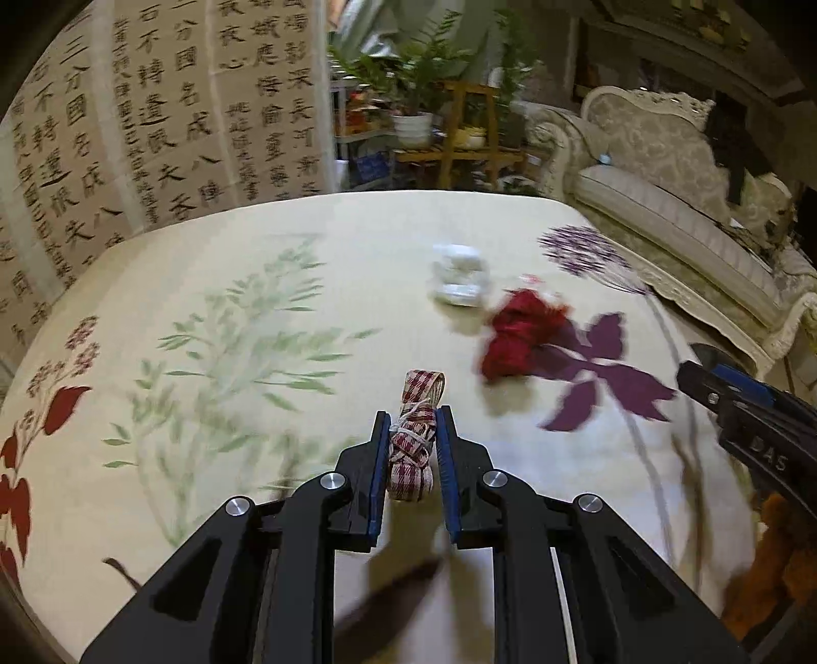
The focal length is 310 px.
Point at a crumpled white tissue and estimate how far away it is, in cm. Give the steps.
Pixel: (459, 276)
Edge pixels: (433, 273), (489, 278)
Apparent span = sqrt((489 - 433)**2 + (278 - 273)**2) = 56 px
True span ~ 3.8 cm
Distance = focal length * true span / apparent span = 310 * 3.8 / 56 = 21.0 cm
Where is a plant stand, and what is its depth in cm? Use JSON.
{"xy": [449, 127], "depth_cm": 91.8}
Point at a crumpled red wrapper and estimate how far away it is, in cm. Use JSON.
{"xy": [520, 336], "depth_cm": 16.5}
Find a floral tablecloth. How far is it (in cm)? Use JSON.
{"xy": [230, 317], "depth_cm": 20.7}
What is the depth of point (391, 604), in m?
0.095
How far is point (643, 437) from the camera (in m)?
0.142
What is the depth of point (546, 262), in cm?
25.7
